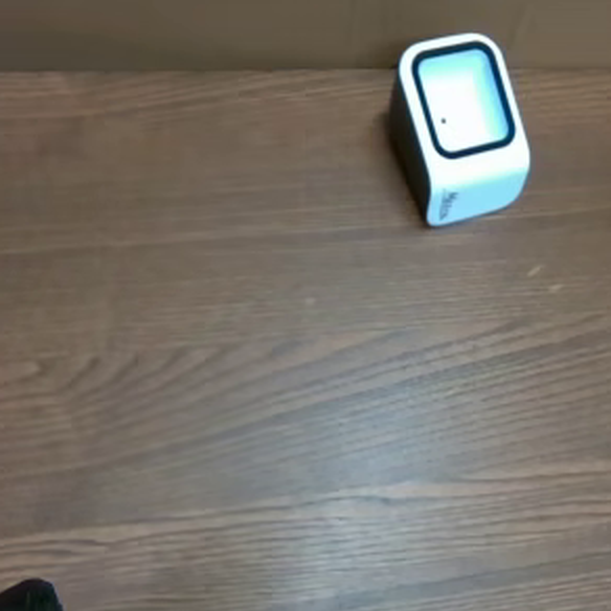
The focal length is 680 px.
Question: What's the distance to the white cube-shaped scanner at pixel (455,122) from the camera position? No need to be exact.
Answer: 53 centimetres

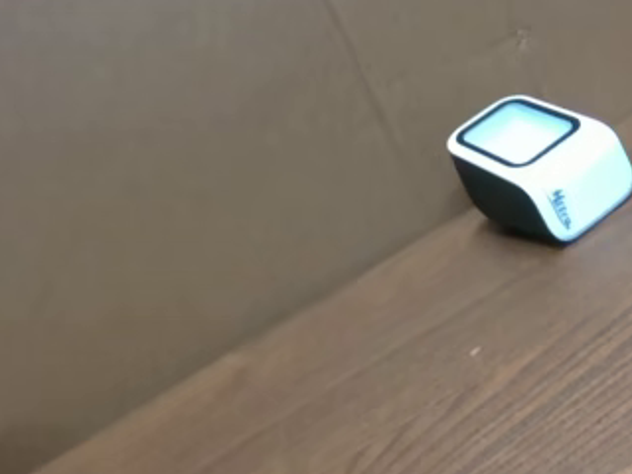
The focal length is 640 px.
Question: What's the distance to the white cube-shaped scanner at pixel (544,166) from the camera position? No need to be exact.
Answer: 47 centimetres

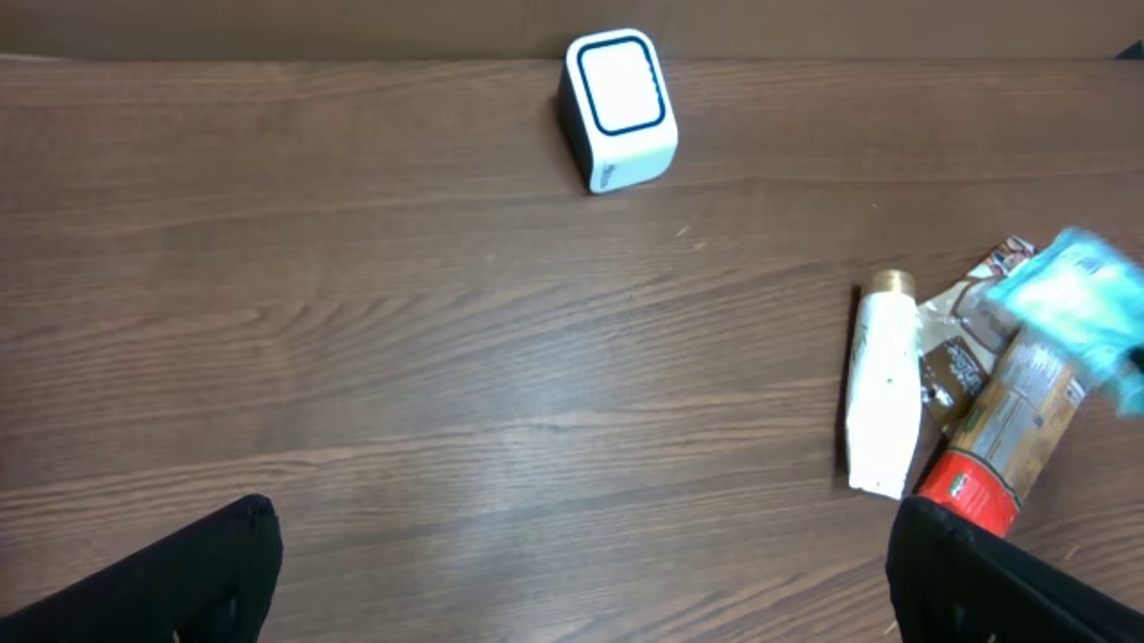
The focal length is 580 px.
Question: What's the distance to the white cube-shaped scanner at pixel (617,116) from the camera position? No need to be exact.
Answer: 53 centimetres

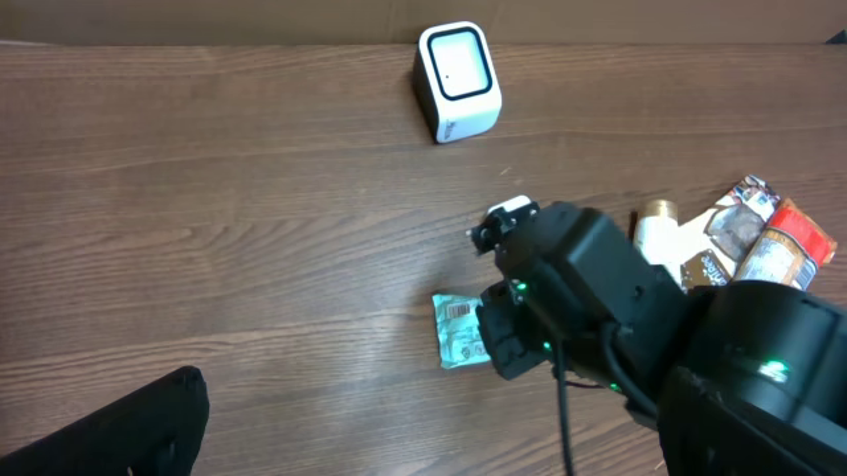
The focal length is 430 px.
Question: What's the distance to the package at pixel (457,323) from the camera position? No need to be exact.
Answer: 48 centimetres

